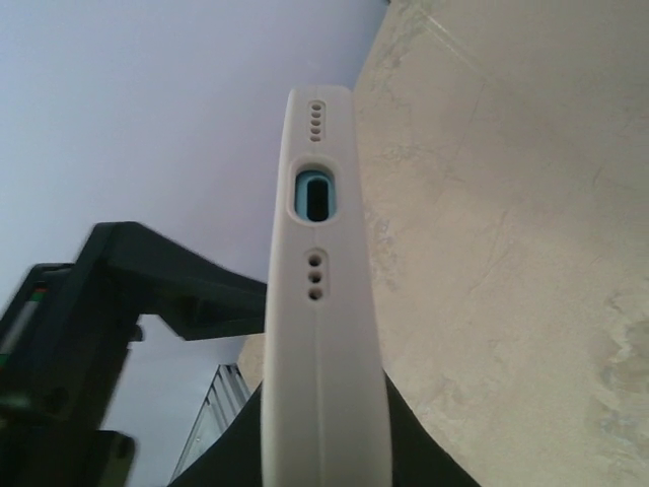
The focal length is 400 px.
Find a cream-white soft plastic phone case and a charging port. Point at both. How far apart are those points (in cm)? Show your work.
Cream-white soft plastic phone case: pixel (326, 416), depth ≈ 5.2 cm
Charging port: pixel (314, 185), depth ≈ 8.2 cm
Offset in the image plane ≈ 3.5 cm
Depth offset = 8.2 - 5.2 = 3.0 cm
Straight-line distance = √(offset in the image plane² + depth offset²) = √(3.5² + 3.0²) = 4.6 cm
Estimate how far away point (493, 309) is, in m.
0.337
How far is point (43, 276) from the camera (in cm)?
13.9
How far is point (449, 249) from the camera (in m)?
0.393
